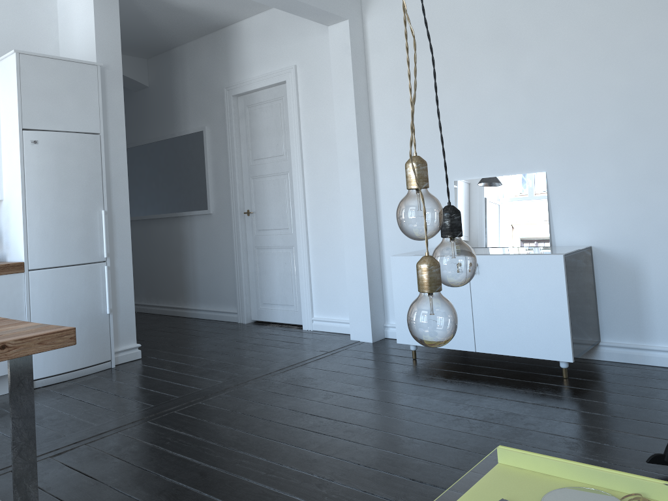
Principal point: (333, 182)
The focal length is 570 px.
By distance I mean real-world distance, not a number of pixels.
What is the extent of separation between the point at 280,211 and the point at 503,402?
3.08 m

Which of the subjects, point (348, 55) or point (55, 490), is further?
point (348, 55)

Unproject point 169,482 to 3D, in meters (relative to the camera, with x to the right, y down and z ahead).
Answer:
(-0.68, 1.25, 2.39)

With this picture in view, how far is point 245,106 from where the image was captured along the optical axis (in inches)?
235

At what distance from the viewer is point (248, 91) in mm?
5829

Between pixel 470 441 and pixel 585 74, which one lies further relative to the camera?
pixel 585 74

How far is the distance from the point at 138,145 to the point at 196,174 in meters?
1.21

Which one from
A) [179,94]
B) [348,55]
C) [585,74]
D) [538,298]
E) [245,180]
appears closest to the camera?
[538,298]

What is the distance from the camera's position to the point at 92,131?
4.44 metres

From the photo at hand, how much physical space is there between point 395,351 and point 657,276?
1.84 m

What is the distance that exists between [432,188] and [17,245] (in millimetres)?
3060

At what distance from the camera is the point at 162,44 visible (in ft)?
21.4

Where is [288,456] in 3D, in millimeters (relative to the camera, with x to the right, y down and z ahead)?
(-202, 1221, 2556)

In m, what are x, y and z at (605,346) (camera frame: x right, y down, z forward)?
(1.73, 1.05, 3.67)

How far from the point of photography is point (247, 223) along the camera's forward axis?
19.5 feet

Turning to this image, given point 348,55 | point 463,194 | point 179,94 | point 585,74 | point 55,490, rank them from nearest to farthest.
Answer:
point 55,490
point 585,74
point 463,194
point 348,55
point 179,94

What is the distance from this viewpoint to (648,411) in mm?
2779

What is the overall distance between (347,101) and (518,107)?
1.40m

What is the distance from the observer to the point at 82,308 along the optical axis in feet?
13.9

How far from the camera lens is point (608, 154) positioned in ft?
12.0

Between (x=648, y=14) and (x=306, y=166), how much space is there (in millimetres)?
2975

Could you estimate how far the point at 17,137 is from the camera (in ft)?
13.3

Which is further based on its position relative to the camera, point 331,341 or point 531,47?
point 331,341
